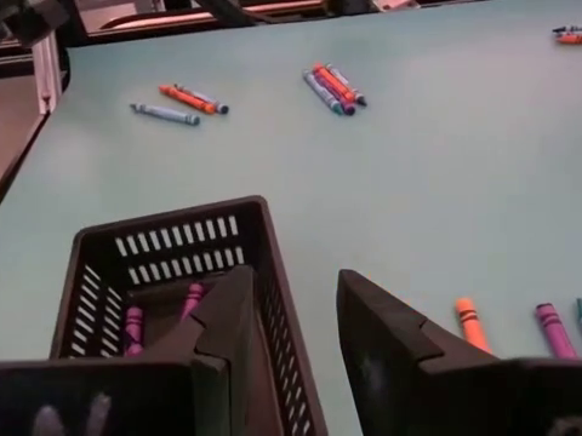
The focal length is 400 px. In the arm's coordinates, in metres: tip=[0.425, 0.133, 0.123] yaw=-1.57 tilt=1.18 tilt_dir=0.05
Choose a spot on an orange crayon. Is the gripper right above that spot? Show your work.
Orange crayon: at (466, 308)
Spot straight below the gripper: (312, 390)
Error right in the image ≈ 0.090 m
Error up in the image ≈ 0.060 m
Image right, in the arm's axes = (cos(yaw), sin(yaw)) = (cos(-1.57), sin(-1.57)) = (0.001, -1.000)
Image up, in the arm's axes = (-sin(yaw), cos(yaw)) = (1.000, 0.001)
Move = error right × image right + error up × image up = 0.090 × (0.001, -1.000) + 0.060 × (1.000, 0.001) = (0.060, -0.090) m
New position = tip + move = (0.425, 0.133) + (0.060, -0.090) = (0.485, 0.043) m
Distance to move = √(0.060² + (-0.090)²) = 0.108 m
Lined up (within 0.02 m)? 0.108 ≥ 0.02, so no
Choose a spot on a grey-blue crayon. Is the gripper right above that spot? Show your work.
Grey-blue crayon: at (155, 110)
Spot straight below the gripper: (312, 390)
Error right in the image ≈ -0.132 m
Error up in the image ≈ 0.301 m
Image right, in the arm's axes = (cos(yaw), sin(yaw)) = (cos(-1.57), sin(-1.57)) = (0.001, -1.000)
Image up, in the arm's axes = (-sin(yaw), cos(yaw)) = (1.000, 0.001)
Move = error right × image right + error up × image up = -0.132 × (0.001, -1.000) + 0.301 × (1.000, 0.001) = (0.301, 0.132) m
New position = tip + move = (0.425, 0.133) + (0.301, 0.132) = (0.726, 0.265) m
Distance to move = √(0.301² + 0.132²) = 0.329 m
Lined up (within 0.02 m)? 0.329 ≥ 0.02, so no
